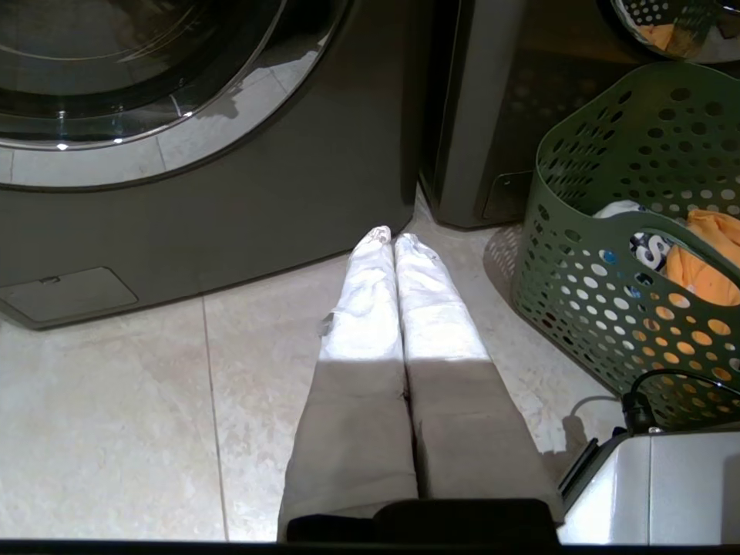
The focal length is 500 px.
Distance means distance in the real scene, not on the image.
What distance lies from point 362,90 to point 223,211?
0.23m

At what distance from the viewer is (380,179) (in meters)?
0.70

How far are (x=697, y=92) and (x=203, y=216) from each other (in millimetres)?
618

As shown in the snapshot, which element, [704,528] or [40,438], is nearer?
[704,528]

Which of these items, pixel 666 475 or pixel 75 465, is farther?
pixel 75 465

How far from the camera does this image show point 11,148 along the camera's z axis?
17.52 inches

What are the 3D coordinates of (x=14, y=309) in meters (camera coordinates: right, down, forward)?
(-0.511, 0.046, 0.689)

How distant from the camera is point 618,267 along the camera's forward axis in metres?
0.51

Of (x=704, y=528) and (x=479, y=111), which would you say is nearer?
(x=704, y=528)

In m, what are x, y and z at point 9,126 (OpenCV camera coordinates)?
(-0.333, -0.140, 0.444)

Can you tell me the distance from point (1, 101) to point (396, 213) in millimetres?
519

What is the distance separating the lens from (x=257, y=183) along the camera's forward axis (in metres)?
0.61

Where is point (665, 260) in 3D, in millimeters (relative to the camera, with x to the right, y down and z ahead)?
(379, -22, 653)

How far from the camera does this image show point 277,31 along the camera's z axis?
44.3 cm

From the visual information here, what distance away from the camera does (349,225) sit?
0.76 m

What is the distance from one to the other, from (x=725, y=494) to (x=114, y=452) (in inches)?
27.84

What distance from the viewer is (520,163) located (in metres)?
0.72

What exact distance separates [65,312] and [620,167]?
843 millimetres

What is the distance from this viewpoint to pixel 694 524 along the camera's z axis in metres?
0.42

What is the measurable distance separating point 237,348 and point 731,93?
2.351 feet

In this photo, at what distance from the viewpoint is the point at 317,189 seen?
0.66 meters
